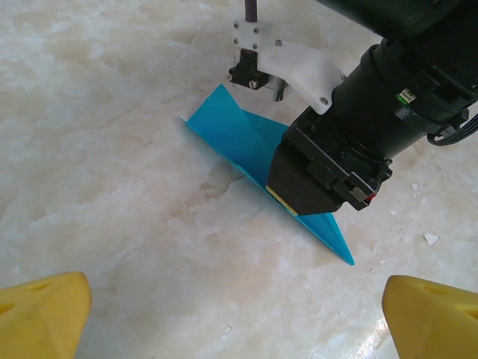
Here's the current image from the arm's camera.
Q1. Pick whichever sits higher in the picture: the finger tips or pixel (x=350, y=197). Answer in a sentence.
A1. Pixel (x=350, y=197) is higher in the picture.

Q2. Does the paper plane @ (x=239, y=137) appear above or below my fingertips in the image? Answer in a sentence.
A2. In the image, the paper plane @ (x=239, y=137) is above the fingertips.

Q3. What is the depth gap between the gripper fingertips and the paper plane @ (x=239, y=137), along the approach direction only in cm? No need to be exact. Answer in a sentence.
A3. For the fingertips to be even with the paper plane @ (x=239, y=137), the arm must advance 21 cm.

